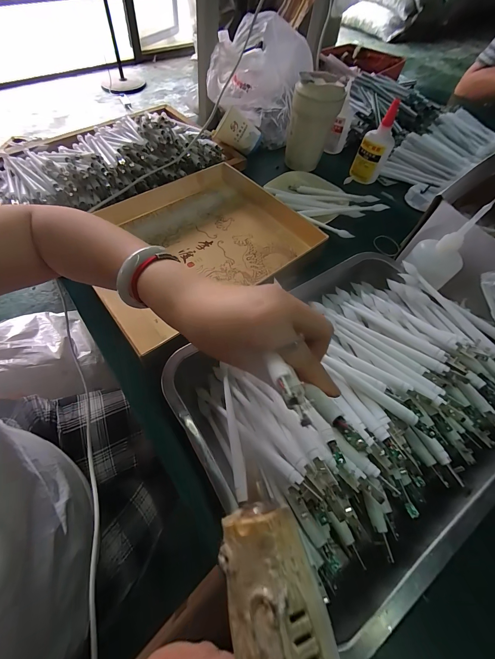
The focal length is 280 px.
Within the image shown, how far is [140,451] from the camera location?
452 mm

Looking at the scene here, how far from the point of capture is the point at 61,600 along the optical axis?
30.7 centimetres

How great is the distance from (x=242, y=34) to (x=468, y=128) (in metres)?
0.551

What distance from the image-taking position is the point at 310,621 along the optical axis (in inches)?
4.14

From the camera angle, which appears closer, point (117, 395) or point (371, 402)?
point (371, 402)

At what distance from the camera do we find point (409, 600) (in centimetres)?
24.2

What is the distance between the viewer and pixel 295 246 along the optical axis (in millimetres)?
458

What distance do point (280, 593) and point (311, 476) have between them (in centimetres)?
15.4

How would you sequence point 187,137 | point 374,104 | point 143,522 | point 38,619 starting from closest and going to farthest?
point 38,619
point 143,522
point 187,137
point 374,104

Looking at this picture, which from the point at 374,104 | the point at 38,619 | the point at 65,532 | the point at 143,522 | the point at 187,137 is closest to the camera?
the point at 38,619

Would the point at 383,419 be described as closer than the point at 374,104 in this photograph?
Yes

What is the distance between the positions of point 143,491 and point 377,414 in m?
0.395

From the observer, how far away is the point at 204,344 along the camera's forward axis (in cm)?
20.3

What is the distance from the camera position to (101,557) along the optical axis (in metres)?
0.421

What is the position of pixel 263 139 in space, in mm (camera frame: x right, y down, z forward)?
(31, -425, 589)

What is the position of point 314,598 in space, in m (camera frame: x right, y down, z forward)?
(0.021, 0.090, 0.111)

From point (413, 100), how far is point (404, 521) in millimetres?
849

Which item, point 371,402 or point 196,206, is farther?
point 196,206

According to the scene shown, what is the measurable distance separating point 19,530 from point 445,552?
0.347m

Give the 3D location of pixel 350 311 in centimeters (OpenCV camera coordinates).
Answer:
(12.6, -2.8, 37.4)

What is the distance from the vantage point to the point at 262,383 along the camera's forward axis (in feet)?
1.027

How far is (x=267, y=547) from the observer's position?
11.3 centimetres

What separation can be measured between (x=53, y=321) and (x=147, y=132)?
0.761 meters
